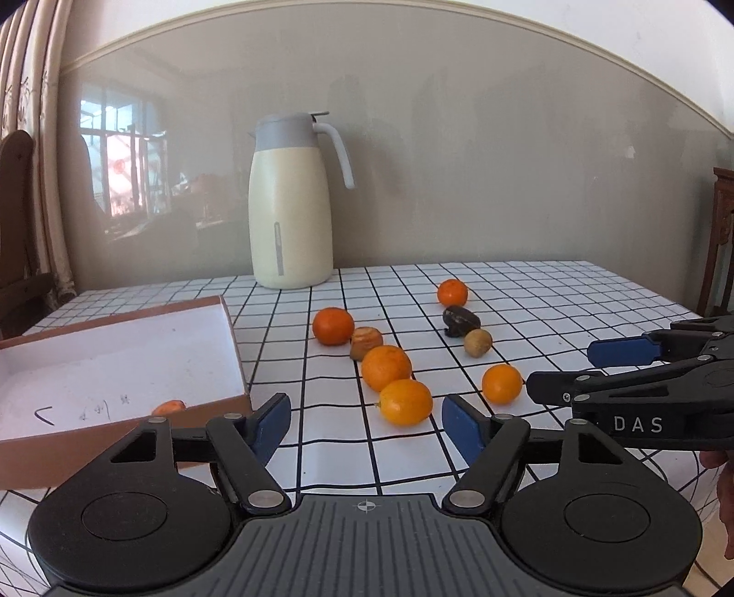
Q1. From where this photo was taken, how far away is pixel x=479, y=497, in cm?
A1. 6.1 centimetres from the camera.

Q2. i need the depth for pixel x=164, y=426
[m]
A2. The depth is 0.082 metres.

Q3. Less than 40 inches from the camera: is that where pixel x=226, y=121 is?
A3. Yes

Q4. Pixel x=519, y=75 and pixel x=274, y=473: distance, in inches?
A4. 31.4 inches or so.

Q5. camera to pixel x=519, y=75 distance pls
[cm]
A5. The camera is 54.1 centimetres from pixel x=519, y=75.

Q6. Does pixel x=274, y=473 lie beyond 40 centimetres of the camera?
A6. No

